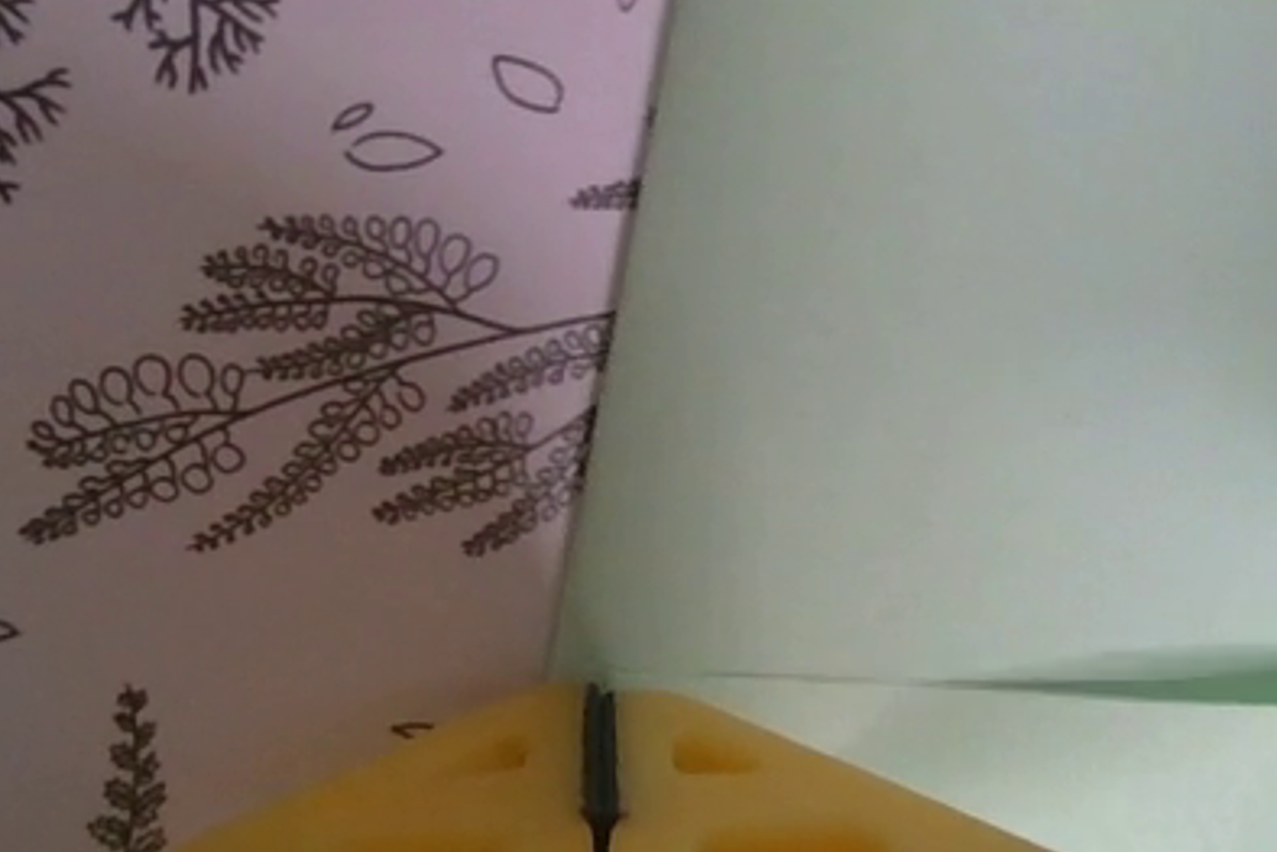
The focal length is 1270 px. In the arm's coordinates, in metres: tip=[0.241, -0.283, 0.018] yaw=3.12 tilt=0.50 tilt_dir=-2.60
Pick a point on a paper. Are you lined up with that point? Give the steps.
Paper: pixel (1106, 296)
Spot straight below the gripper: (585, 736)
Error right in the picture ≈ 0.046 m
Error up in the picture ≈ 0.030 m
Picture right, in the arm's axes = (cos(yaw), sin(yaw)) = (cos(3.12), sin(3.12)) = (-1.000, 0.022)
Picture up, in the arm's axes = (-sin(yaw), cos(yaw)) = (-0.022, -1.000)
Move = error right × picture right + error up × picture up = 0.046 × (-1.000, 0.022) + 0.030 × (-0.022, -1.000) = (-0.047, -0.029) m
Target = tip + move = (0.241, -0.283) + (-0.047, -0.029) = (0.194, -0.312) m
Distance to move = √((-0.047)² + (-0.029)²) = 0.055 m
Lined up (within 0.02 m)? 0.055 ≥ 0.02, so no
